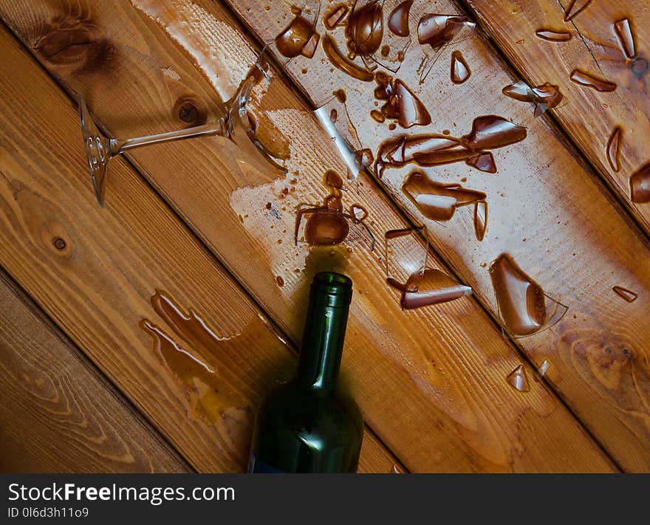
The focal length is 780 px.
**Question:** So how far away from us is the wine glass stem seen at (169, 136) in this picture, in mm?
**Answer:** 534 millimeters from the camera.

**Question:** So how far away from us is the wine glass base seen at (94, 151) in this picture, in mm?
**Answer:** 529 millimeters from the camera.

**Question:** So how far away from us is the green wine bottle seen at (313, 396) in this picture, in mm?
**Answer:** 506 millimeters from the camera.

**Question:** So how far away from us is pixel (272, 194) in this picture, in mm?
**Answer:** 544 millimeters from the camera.

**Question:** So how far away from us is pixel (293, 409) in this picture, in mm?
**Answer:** 510 millimeters from the camera.

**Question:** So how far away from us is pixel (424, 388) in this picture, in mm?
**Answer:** 567 millimeters from the camera.

